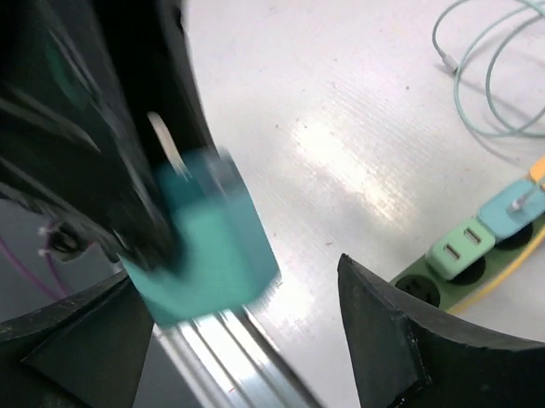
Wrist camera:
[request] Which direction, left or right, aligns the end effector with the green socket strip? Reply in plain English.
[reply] Right, I think.
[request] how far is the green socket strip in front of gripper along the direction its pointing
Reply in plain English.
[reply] 66 mm along the approach axis.
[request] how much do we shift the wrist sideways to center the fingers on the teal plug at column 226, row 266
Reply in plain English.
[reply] It's 5 mm left.
